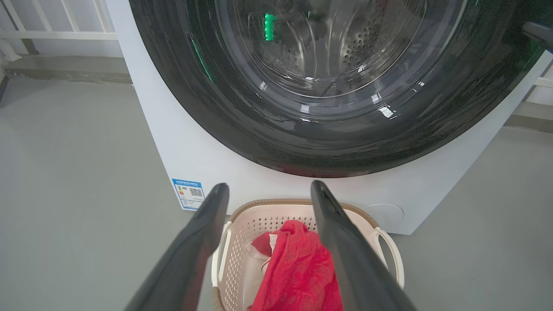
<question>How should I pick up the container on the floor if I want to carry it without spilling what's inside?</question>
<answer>Hold it by both side handles and lift it evenly, keeping it level.</answer>
<question>Given the washing machine door at column 328, row 142 and the basket at column 268, row 203, return the one farther from the camera.</question>
<answer>The basket.</answer>
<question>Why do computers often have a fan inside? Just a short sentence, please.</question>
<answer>The fan moves air over hot parts such as the processor to keep them from overheating.</answer>
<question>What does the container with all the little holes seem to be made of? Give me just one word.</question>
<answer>Plastic</answer>
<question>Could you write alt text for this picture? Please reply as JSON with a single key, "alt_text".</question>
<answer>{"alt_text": "A gripper reaching toward a laundry basket holding red fabric, in front of a white front-loading washing machine on a grey floor."}</answer>
